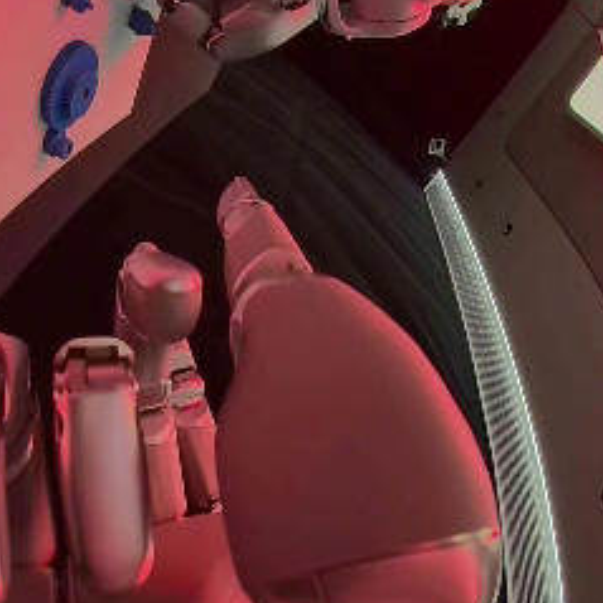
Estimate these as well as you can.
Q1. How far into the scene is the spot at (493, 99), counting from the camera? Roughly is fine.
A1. 2.51 m

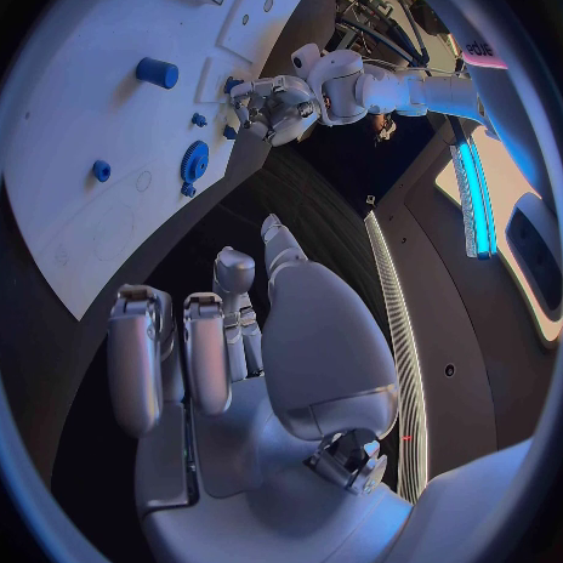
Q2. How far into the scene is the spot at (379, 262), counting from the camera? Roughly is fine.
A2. 1.92 m

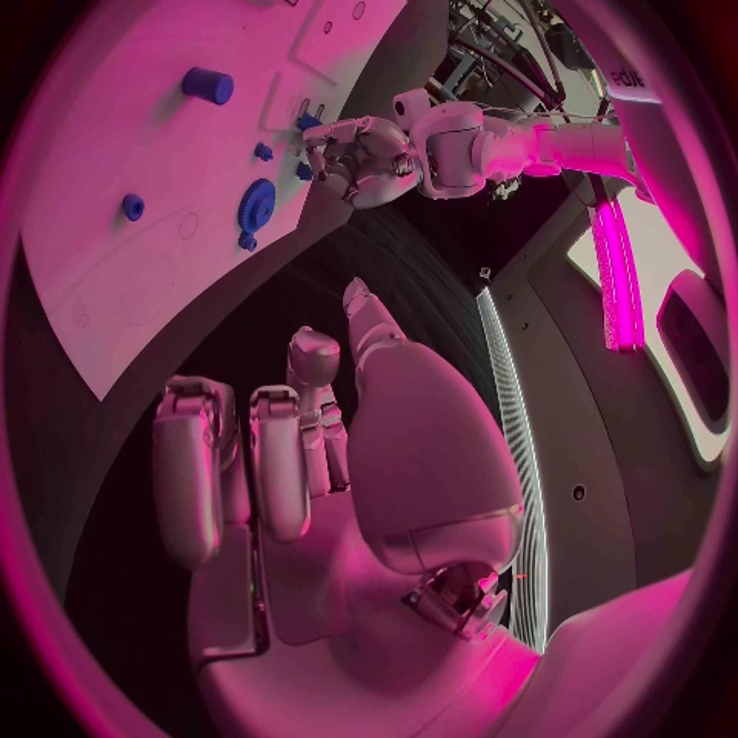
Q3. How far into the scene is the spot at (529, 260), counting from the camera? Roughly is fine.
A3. 1.92 m

